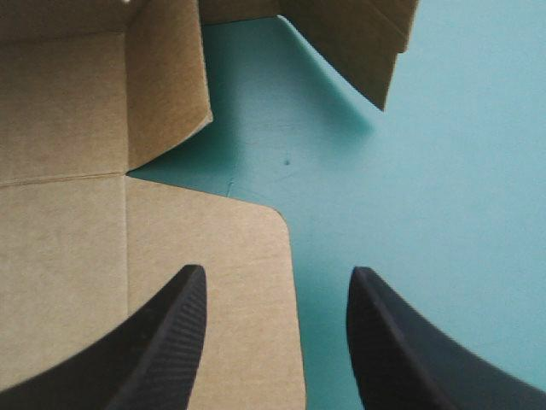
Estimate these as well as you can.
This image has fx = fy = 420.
Question: Check whether the distance from the camera to the spot at (334, 67) exceeds 100 millimetres.
Answer: yes

Question: Report the depth value at the spot at (351, 243). (in mm)
Answer: Approximately 240 millimetres.

Question: Which has more distance from the camera: the spot at (380, 188) or the spot at (488, 384)?
Answer: The spot at (380, 188).

Question: What's the camera depth reading for the spot at (463, 268)? (in mm)
Answer: Around 234 millimetres.

Question: Distance, the spot at (380, 188) to the spot at (463, 268)? (in mm)
Answer: Looks like 62 millimetres.

Question: The spot at (385, 295) or the spot at (165, 276): which one is nearer the camera?
Answer: The closer one is the spot at (385, 295).

